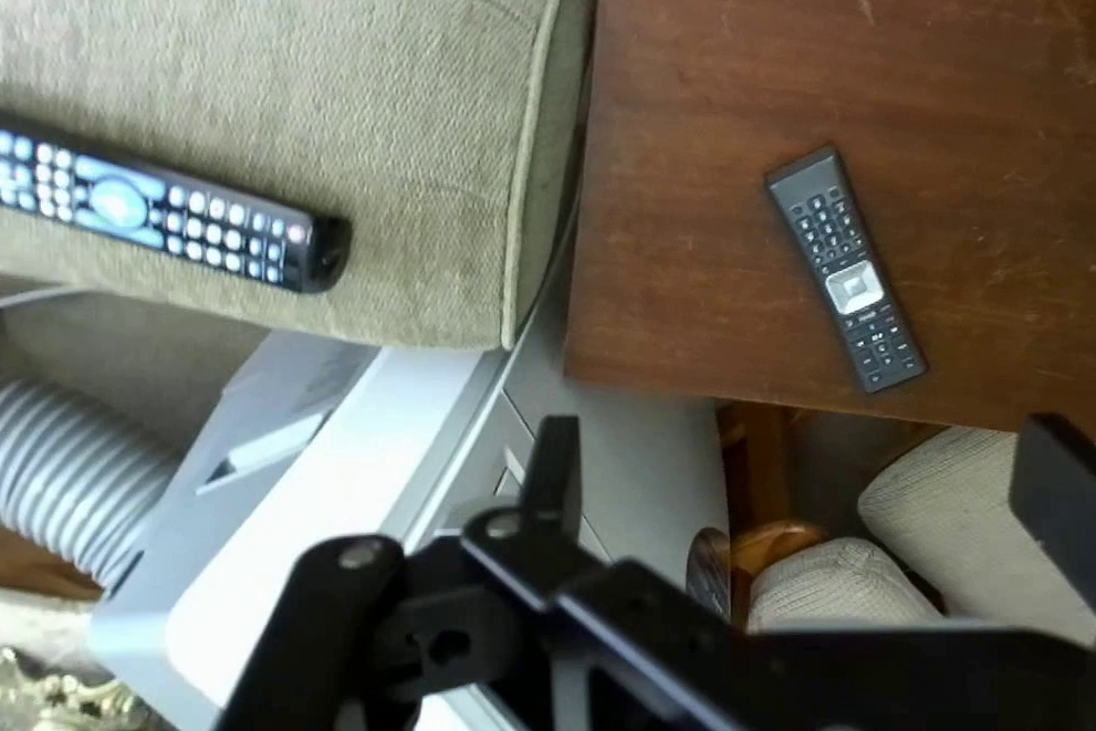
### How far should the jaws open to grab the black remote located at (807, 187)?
1.7 inches

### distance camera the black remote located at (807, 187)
21.4 inches

